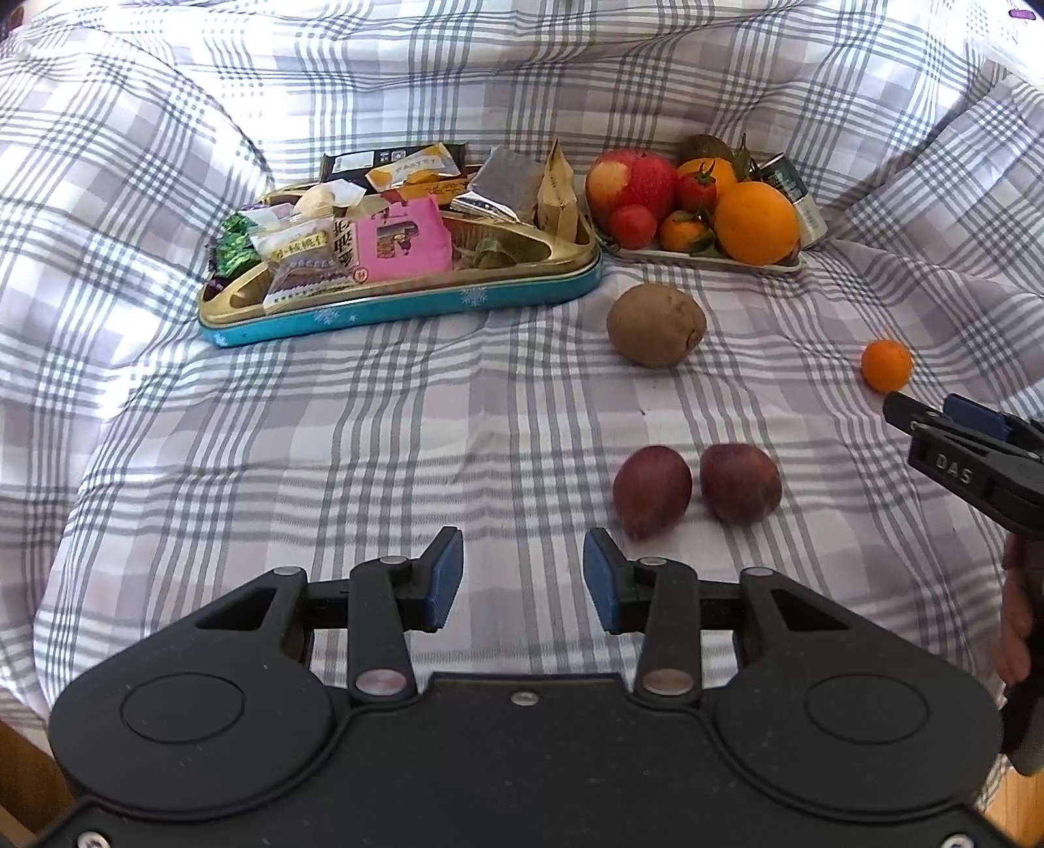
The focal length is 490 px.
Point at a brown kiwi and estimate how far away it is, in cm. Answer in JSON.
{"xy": [656, 323], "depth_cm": 25.8}
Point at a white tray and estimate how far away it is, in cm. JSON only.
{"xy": [712, 260], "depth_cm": 34.7}
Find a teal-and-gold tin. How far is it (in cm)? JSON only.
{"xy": [405, 307], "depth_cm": 30.4}
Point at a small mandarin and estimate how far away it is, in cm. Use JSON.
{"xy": [886, 366], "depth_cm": 25.8}
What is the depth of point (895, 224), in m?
0.340
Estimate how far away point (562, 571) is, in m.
0.206
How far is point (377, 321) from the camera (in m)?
0.308
